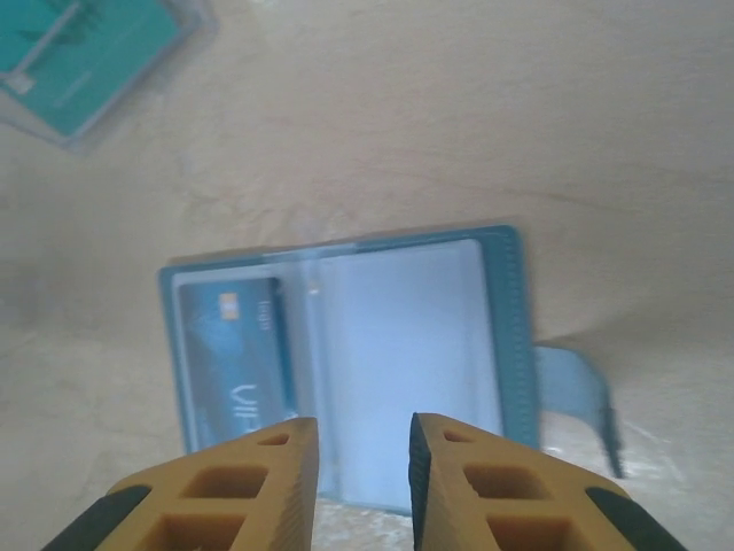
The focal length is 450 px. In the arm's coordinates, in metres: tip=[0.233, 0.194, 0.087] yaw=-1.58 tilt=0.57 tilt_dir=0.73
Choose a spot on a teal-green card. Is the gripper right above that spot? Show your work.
Teal-green card: at (72, 54)
Spot straight below the gripper: (448, 359)
Gap right in the image ≈ -0.157 m
Gap up in the image ≈ 0.121 m
Image right, in the arm's axes = (cos(yaw), sin(yaw)) = (cos(-1.58), sin(-1.58)) = (-0.009, -1.000)
Image up, in the arm's axes = (-sin(yaw), cos(yaw)) = (1.000, -0.009)
Move = gap right × image right + gap up × image up = -0.157 × (-0.009, -1.000) + 0.121 × (1.000, -0.009) = (0.122, 0.156) m
Goal = tip + move = (0.233, 0.194) + (0.122, 0.156) = (0.355, 0.350) m
Distance to move = √(0.122² + 0.156²) = 0.198 m
Lined up (within 0.02 m)? 0.198 ≥ 0.02, so no
